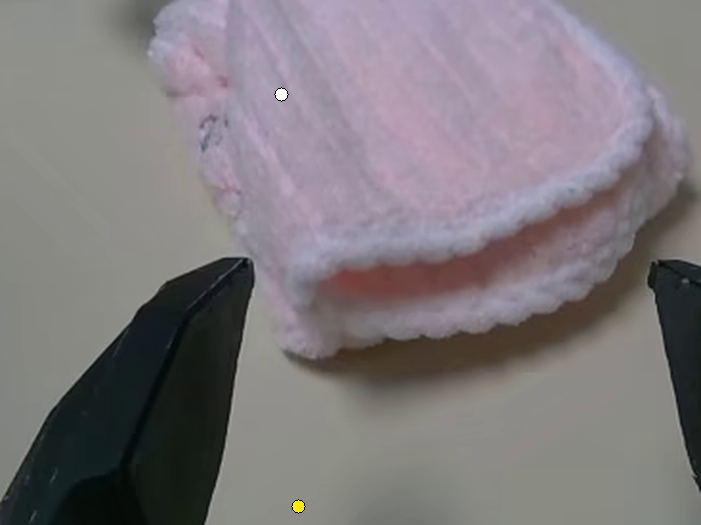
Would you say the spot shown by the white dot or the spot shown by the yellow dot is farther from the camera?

spot shown by the white dot

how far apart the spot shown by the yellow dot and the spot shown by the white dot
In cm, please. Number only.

11.2

